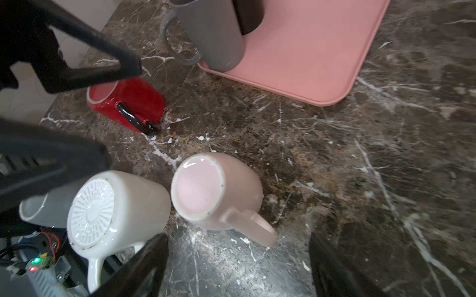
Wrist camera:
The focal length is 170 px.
Report x, y, z in inches for the handle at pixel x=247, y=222, relative to the camera, with axes x right, y down, z forward.
(0.3, 2.6, 6.0)
